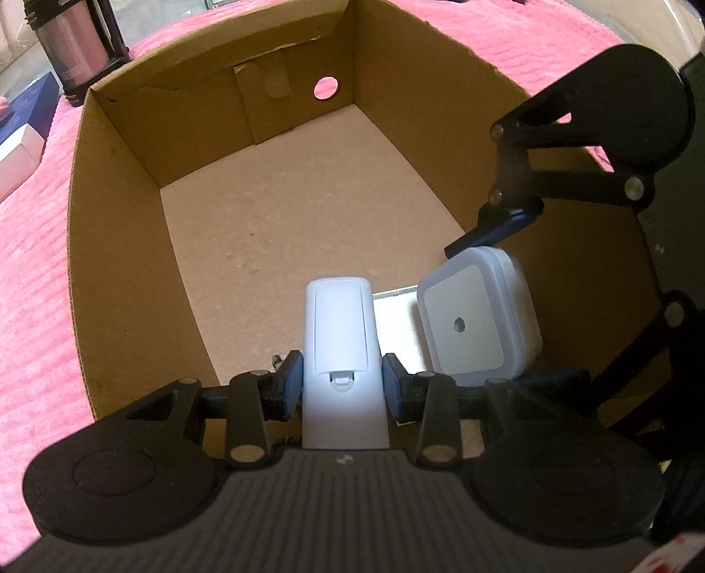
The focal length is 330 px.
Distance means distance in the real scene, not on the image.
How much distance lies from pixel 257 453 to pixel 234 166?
0.256 m

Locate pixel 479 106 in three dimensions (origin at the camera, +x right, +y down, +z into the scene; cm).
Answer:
(7.6, -9.7, 15.6)

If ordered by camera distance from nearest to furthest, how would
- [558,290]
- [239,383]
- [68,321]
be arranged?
[239,383], [558,290], [68,321]

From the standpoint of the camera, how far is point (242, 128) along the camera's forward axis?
0.250 m

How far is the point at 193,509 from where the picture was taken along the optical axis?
4.1cm

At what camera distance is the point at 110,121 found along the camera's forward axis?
173 millimetres

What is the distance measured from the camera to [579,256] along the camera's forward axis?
0.138 meters

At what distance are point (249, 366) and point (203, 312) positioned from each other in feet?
0.170

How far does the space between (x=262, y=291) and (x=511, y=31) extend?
56.5 centimetres

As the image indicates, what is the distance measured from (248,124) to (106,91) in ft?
0.415

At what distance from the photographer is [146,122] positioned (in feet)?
0.636

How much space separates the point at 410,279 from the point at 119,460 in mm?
203

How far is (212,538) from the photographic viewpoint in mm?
36

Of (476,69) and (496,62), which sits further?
(496,62)

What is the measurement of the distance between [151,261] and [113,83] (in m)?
0.129

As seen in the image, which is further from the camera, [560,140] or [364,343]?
[364,343]

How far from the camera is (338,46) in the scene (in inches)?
8.56

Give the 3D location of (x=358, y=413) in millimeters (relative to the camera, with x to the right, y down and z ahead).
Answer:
(6, 56, 131)

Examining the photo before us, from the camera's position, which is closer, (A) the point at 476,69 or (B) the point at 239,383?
(B) the point at 239,383

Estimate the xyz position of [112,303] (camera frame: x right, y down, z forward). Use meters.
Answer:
(-0.098, 0.010, 0.114)

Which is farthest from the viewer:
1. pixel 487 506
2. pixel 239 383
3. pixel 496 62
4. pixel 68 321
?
pixel 496 62

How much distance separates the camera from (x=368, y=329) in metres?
0.159

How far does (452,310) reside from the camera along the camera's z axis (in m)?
0.161
